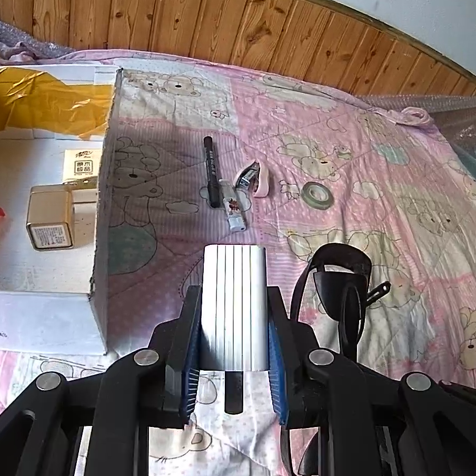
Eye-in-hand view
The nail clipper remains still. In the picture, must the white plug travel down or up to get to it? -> up
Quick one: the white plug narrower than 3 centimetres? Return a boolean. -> true
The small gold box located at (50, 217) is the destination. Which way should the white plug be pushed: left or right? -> left
